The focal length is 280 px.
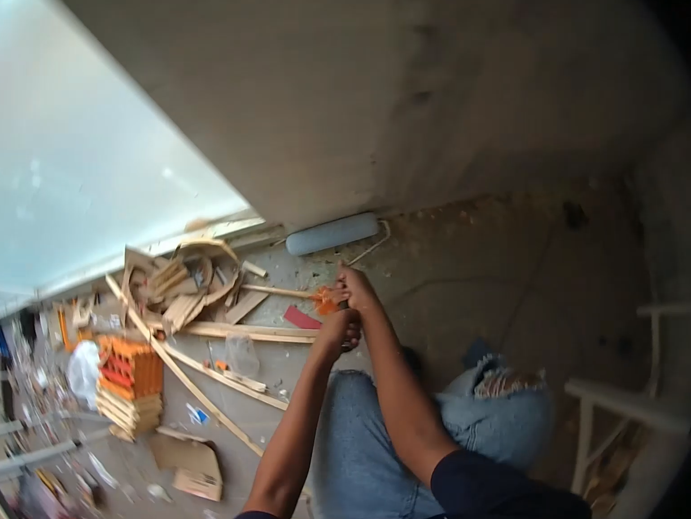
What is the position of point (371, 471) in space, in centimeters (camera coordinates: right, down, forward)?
(5.7, 35.2, 36.0)

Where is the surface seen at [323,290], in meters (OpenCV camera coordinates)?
(-0.057, 0.080, 0.706)

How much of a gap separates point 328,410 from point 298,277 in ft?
1.286

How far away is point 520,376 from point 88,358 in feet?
4.050

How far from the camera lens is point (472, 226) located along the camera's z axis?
29.20 inches

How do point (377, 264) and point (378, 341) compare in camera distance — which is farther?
point (377, 264)

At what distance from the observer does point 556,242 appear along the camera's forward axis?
2.312 ft

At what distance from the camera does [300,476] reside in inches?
12.51

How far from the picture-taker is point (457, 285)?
72.6 cm

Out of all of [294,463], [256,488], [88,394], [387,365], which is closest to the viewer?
[256,488]

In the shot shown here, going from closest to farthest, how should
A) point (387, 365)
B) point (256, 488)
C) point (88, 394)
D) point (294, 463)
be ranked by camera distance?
1. point (256, 488)
2. point (294, 463)
3. point (387, 365)
4. point (88, 394)

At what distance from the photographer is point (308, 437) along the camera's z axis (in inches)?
13.89

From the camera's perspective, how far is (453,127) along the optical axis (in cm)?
35.5

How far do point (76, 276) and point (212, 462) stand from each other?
31.92 inches

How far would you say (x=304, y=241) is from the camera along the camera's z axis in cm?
68.5

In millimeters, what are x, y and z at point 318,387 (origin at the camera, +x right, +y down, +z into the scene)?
(-38, 201, 400)

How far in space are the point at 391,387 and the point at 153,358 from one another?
0.681 meters

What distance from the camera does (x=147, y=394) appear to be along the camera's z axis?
594mm

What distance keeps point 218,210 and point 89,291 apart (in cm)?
66.8

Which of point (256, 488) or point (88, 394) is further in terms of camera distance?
point (88, 394)

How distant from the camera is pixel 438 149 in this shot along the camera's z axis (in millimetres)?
420

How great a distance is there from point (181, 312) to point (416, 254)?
2.216 ft
